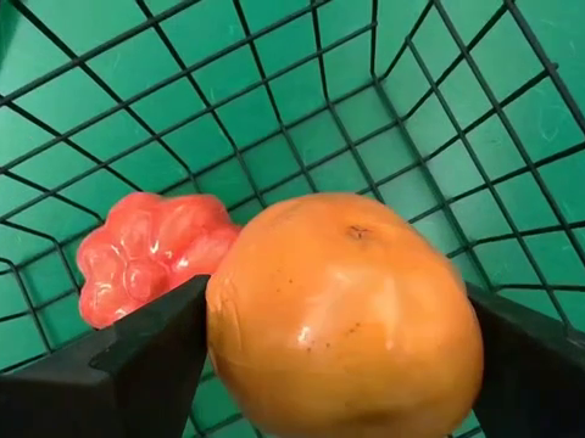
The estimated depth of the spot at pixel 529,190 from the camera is 20.8 cm.
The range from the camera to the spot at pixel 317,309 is 7.4 cm.
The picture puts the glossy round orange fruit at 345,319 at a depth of 7.3 cm.
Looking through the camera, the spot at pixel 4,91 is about 22.8 cm away.
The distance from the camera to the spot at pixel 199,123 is 22.1 cm.
